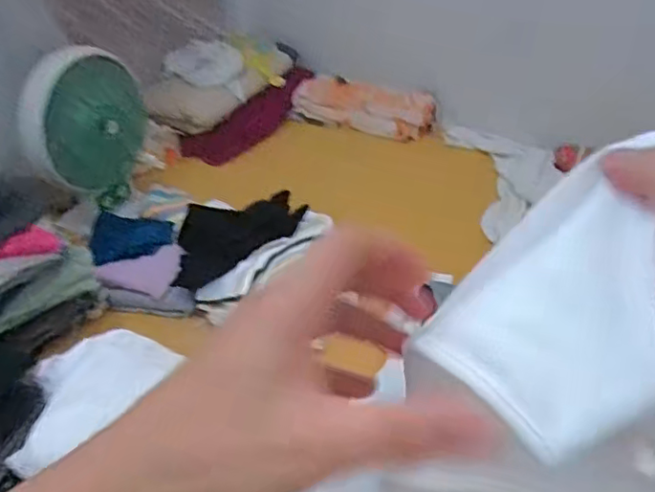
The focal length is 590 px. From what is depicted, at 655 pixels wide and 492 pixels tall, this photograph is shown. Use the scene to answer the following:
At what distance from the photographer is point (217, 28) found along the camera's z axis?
67.90 inches

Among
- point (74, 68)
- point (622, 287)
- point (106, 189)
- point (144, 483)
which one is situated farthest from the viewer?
point (106, 189)

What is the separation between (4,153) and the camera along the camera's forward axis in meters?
1.203

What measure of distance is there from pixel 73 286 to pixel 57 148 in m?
0.322

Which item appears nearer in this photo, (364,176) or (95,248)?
(95,248)

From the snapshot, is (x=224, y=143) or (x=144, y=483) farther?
(x=224, y=143)

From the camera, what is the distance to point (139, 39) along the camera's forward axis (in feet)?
5.295

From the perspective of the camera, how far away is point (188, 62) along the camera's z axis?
171.6 cm

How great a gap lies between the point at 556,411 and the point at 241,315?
0.109 meters

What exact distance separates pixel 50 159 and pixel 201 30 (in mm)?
663

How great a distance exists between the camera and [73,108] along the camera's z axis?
1.247 m

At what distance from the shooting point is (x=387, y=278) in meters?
0.236

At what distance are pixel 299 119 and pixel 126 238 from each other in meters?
0.656

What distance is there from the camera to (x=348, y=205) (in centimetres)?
178.3

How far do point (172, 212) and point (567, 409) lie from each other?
4.511 feet

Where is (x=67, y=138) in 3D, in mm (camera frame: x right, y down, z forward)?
(-534, -222, 1254)

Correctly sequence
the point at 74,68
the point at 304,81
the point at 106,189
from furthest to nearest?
the point at 304,81, the point at 106,189, the point at 74,68

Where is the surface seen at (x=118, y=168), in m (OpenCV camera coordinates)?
(-0.466, -0.172, 1.354)

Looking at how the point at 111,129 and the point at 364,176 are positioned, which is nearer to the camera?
the point at 111,129

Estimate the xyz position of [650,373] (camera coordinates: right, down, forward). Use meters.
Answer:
(0.104, 0.041, 0.185)

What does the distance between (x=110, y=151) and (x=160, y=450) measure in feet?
4.084

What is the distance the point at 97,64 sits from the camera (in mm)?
1257

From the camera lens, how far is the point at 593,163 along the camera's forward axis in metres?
0.236
